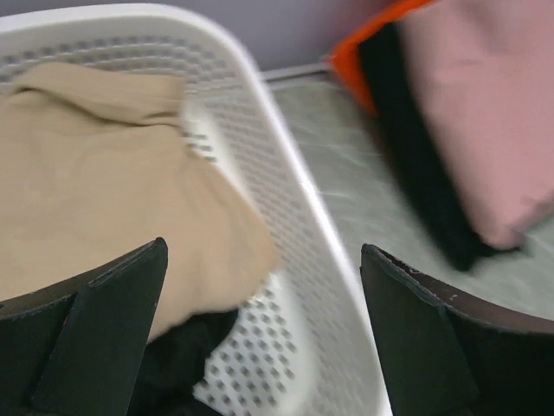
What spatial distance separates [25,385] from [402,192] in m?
0.348

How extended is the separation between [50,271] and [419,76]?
0.307 metres

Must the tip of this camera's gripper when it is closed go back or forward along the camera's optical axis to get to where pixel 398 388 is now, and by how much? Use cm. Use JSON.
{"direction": "back", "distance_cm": 4.7}

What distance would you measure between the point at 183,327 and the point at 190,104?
18.7cm

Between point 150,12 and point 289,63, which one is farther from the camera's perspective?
point 289,63

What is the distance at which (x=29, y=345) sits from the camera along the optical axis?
68mm

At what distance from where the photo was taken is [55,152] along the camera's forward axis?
219 mm

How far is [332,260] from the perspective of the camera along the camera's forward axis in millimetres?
231

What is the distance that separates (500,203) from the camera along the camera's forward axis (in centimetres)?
29.0

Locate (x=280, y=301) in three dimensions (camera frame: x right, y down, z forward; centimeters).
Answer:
(0.4, 7.8, 29.0)

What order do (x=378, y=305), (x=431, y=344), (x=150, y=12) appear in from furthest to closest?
(x=150, y=12), (x=378, y=305), (x=431, y=344)

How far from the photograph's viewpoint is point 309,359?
0.918 ft

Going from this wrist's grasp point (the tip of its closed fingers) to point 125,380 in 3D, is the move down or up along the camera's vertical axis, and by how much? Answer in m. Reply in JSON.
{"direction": "down", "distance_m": 0.039}

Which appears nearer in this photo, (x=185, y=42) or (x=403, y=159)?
(x=185, y=42)

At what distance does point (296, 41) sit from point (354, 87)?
8.4cm

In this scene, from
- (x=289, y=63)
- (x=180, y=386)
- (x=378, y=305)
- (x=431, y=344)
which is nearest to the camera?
(x=431, y=344)

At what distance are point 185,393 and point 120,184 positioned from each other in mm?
141

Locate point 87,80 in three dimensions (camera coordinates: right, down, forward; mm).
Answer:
(-130, -90, 232)

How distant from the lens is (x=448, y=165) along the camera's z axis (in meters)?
0.307

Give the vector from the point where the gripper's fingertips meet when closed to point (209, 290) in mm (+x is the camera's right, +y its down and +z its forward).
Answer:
(-36, 34, 68)

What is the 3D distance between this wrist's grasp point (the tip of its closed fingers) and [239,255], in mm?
97

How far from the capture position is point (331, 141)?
13.98 inches

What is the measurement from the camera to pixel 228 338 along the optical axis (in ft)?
0.890

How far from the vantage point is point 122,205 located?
218 millimetres

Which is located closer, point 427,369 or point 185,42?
point 427,369

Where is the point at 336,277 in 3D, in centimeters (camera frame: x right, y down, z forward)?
(4.1, 4.6, 23.2)

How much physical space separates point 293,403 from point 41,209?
0.231 m
